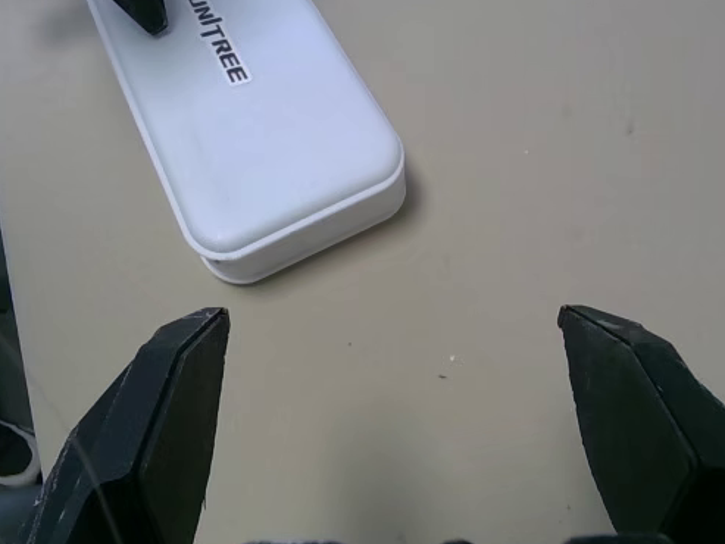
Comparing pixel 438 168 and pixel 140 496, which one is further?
pixel 438 168

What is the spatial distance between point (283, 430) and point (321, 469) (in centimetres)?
1.9

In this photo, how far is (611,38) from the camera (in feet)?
0.838

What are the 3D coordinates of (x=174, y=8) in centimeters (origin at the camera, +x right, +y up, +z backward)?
(-8.1, 11.3, -25.0)

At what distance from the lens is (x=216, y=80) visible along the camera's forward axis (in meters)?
0.230

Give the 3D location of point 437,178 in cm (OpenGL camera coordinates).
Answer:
(3.0, 3.7, -23.5)

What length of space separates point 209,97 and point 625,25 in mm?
181

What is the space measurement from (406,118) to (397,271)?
0.233 feet

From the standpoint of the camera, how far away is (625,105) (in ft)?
0.793

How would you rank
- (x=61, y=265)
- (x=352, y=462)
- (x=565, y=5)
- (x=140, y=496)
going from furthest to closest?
(x=565, y=5), (x=61, y=265), (x=352, y=462), (x=140, y=496)

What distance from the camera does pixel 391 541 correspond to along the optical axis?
17.9 cm

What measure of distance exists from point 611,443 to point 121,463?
0.255 feet

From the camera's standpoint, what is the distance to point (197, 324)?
10.7cm

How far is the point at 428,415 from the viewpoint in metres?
0.195

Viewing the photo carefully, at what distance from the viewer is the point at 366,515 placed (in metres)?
0.182

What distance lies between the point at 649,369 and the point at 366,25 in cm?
22.4

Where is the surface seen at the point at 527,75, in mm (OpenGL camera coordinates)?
(71, 84, -253)

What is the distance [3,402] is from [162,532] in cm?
106.8

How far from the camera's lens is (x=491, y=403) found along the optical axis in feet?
0.642

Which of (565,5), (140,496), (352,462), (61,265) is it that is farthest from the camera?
(565,5)

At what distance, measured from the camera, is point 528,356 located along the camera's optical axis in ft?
0.662

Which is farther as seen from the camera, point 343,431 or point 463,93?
point 463,93
